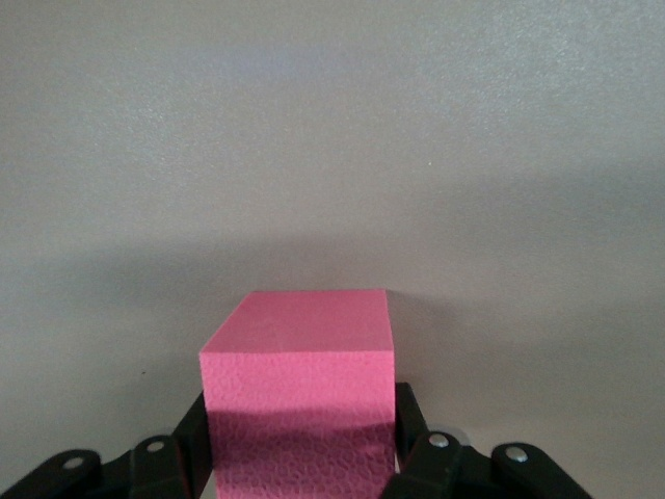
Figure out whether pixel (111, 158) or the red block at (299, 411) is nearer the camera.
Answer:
the red block at (299, 411)
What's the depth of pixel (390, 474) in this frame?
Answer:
roughly 128mm
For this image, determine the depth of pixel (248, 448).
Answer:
roughly 129mm
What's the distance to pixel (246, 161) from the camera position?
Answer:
roughly 165mm
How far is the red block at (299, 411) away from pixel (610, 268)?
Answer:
roughly 136mm
